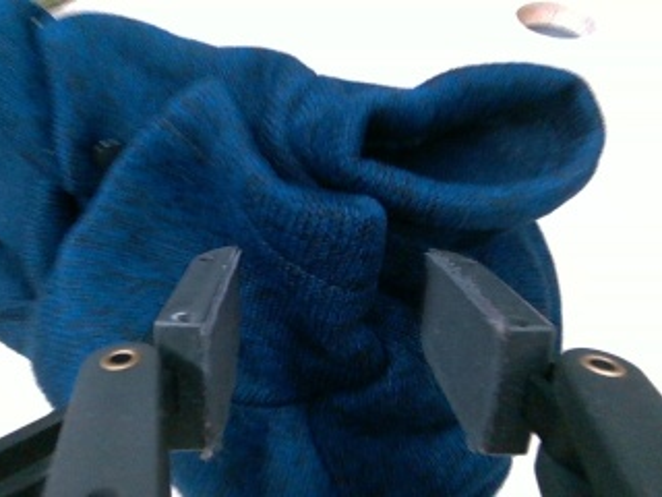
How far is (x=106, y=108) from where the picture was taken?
5.15 inches

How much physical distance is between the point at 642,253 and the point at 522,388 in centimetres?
16.3

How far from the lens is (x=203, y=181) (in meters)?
0.105

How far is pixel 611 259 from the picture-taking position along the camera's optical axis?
197 mm

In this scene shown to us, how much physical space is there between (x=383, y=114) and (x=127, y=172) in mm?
63

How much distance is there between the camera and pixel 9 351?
0.167 metres

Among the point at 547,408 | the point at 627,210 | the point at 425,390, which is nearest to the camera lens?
the point at 547,408

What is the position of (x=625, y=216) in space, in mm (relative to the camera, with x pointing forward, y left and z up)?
(209, -128, 14)

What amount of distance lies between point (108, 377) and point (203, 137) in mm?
62

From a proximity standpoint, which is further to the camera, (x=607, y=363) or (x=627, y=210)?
(x=627, y=210)

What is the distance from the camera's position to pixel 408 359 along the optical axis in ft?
0.330

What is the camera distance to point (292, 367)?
0.100 meters

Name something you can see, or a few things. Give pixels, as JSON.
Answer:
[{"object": "cloth", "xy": [315, 187]}]

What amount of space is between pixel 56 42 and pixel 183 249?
0.270ft

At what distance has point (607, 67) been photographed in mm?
269

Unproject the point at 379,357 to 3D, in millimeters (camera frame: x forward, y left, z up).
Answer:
(99, -10, -23)

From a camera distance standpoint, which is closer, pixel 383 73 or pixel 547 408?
pixel 547 408

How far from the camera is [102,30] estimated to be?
5.39 inches
